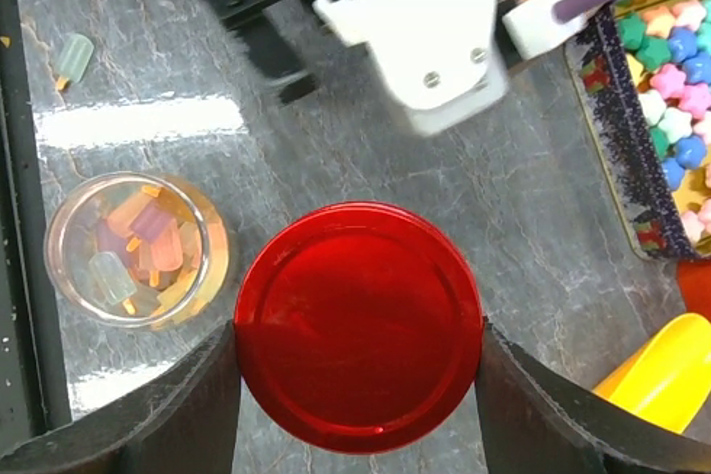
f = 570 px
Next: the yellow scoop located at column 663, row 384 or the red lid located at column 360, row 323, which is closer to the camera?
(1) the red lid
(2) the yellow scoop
1
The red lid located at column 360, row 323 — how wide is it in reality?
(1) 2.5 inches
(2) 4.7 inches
1
